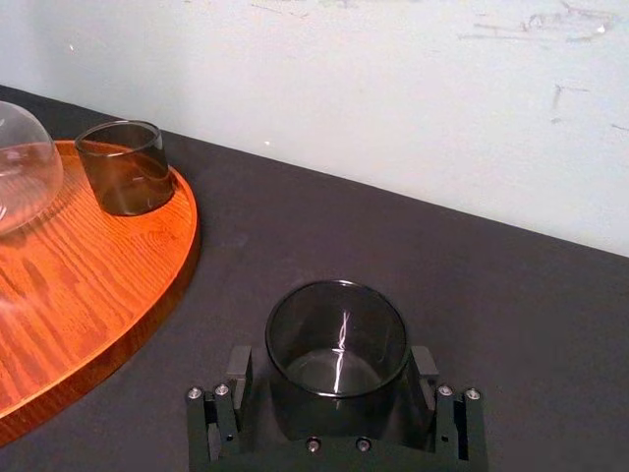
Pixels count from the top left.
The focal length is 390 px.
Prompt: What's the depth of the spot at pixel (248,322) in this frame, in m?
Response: 0.251

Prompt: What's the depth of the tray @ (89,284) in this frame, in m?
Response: 0.270

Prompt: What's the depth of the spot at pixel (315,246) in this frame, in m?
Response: 0.313

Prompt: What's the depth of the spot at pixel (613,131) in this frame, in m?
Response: 0.280

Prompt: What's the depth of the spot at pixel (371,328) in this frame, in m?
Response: 0.196

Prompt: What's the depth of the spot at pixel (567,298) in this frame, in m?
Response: 0.273

